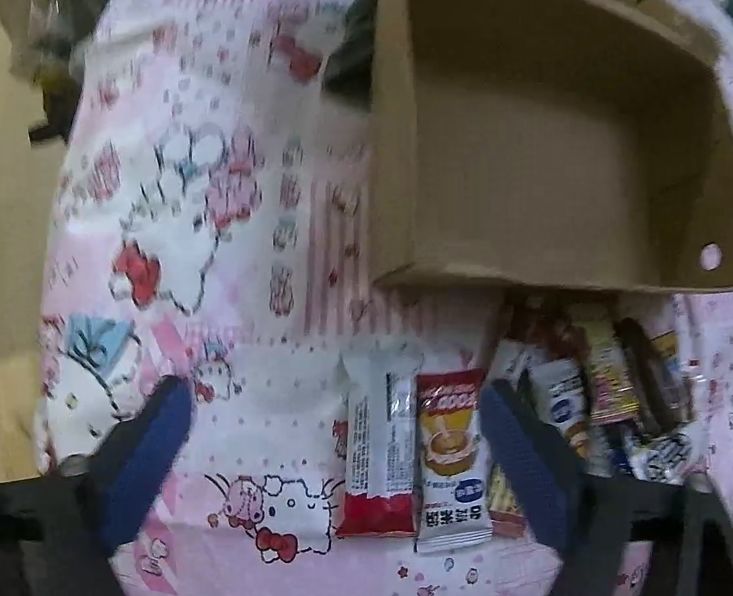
(1) Which is at less depth: the spot at 625,474 or the spot at 531,485?
Solution: the spot at 531,485
(2) distance camera the spot at 461,100
Solution: 26.9 cm
(3) How far back from the lens is the spot at 502,82?
Solution: 27.5 cm
(4) depth from camera for the spot at 226,419
Solution: 21.2 cm
(5) the spot at 68,421 further than 10 cm from cam
Solution: yes
(6) how far between the spot at 461,100 and the spot at 531,485
Solution: 26.7 cm
(7) Does the spot at 486,583 sit beyond the 10 cm mark from the camera?
Solution: yes
